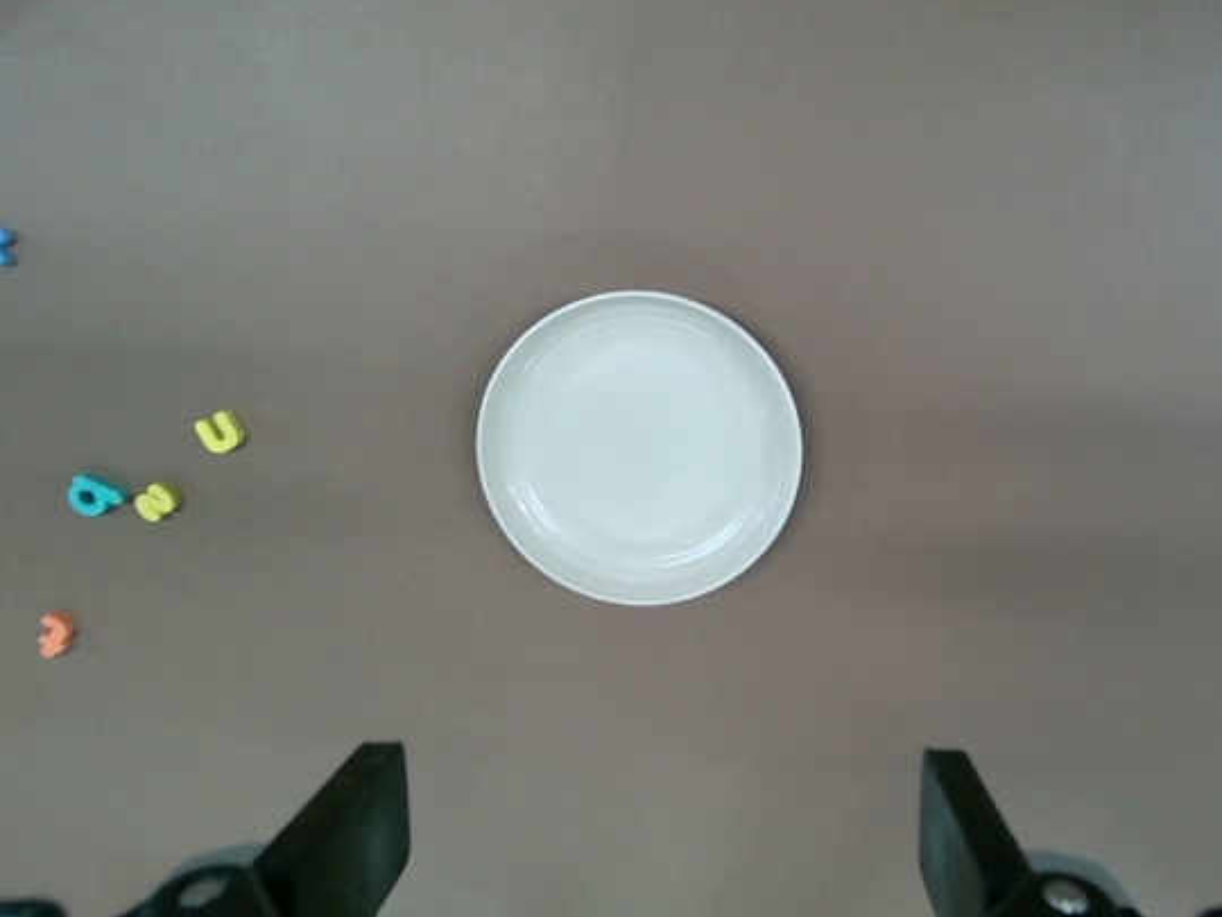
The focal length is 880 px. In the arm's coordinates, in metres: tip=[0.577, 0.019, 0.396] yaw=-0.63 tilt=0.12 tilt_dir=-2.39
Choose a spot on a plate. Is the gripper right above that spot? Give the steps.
Plate: pixel (641, 447)
Where the gripper would land: (720, 398)
Offset right in the picture ≈ -0.050 m
Offset up in the picture ≈ -0.032 m
Picture right, in the arm's axes = (cos(yaw), sin(yaw)) = (cos(-0.63), sin(-0.63)) = (0.808, -0.589)
Picture up, in the arm's axes = (-sin(yaw), cos(yaw)) = (0.589, 0.808)
Move = offset right · picture right + offset up · picture up = -0.050 · (0.808, -0.589) + (-0.032) · (0.589, 0.808) = (-0.059, 0.004) m
Goal = tip + move = (0.577, 0.019) + (-0.059, 0.004) = (0.518, 0.023) m
Length of the move = √((-0.059)² + 0.004²) = 0.059 m
Lined up (within 0.02 m)? 0.059 ≥ 0.02, so no
